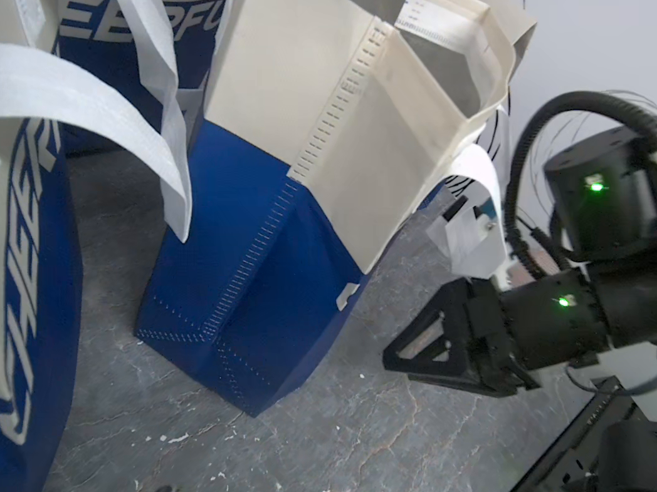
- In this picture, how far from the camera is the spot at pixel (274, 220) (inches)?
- 9.2 inches.
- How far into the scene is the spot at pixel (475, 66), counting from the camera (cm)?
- 27.8 centimeters.
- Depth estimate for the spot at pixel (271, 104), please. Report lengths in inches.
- 7.9 inches.
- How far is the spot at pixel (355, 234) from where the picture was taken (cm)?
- 20.8 centimeters.
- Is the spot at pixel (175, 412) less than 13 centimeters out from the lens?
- No.
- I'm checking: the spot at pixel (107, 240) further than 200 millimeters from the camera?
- Yes.
